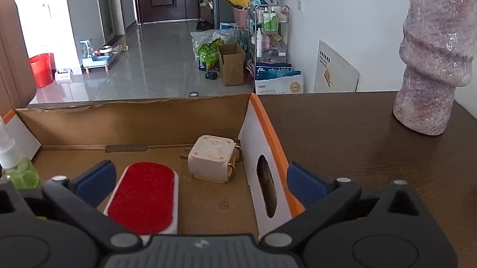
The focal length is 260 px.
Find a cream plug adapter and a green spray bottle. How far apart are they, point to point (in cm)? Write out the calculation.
Cream plug adapter: at (212, 159), depth ≈ 26.0 cm
Green spray bottle: at (15, 164), depth ≈ 17.1 cm
Difference across the image ≈ 16.4 cm
Depth difference = 26.0 - 17.1 = 8.9 cm
Total distance = sqrt(difference across the image^2 + depth difference^2) = sqrt(16.4^2 + 8.9^2) = 18.7 cm
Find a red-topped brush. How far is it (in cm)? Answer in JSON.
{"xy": [143, 196], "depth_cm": 19.3}
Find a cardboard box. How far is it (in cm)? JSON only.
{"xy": [267, 125], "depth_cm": 24.0}
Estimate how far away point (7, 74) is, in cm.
34.8
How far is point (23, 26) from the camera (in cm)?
231.7
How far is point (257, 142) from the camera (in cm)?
25.9
